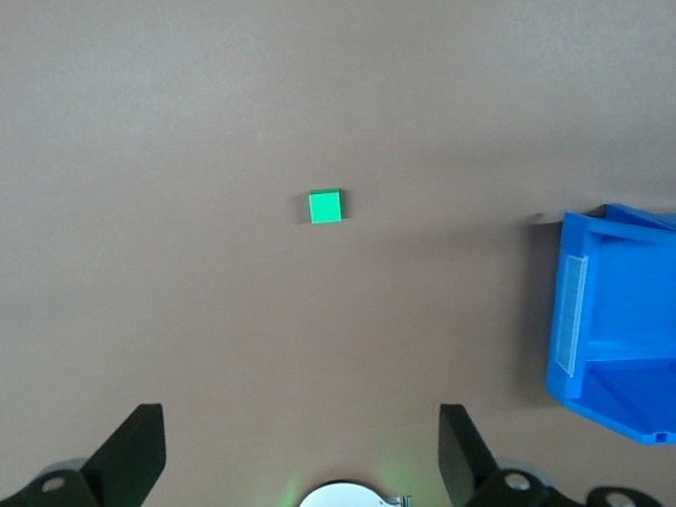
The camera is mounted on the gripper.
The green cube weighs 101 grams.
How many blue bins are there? One.
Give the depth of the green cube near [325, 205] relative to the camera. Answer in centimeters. 53.9
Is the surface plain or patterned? Plain.
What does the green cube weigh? The green cube weighs 101 grams.
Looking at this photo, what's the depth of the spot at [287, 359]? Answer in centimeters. 61.4
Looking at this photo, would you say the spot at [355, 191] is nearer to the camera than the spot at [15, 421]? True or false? True
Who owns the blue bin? Can't tell from the photo.
